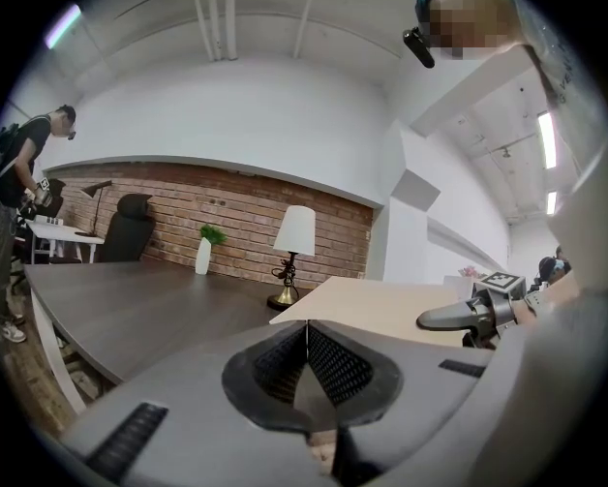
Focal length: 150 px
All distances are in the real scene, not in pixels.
The distance of the point at column 300, row 174 from the point at column 296, row 284 is about 702 millimetres.
Taking depth into account, the point at column 389, row 203 and the point at column 381, row 147 are 567 millimetres apart.
Along the camera's viewing axis, the point at column 300, row 174 is 865 millimetres out.
Relative to the camera, the point at column 381, row 147 sits at a depth of 1033 millimetres.
The camera's distance to the point at column 296, row 284 comes out to 935 millimetres.
Relative to the camera, the point at column 345, row 126 sits at a depth of 977 millimetres.
Of the point at column 353, row 205 and the point at column 389, row 203, the more distant from the viewpoint is the point at column 353, row 205.
Measured from the camera, the point at column 308, row 267 is 960 millimetres away.
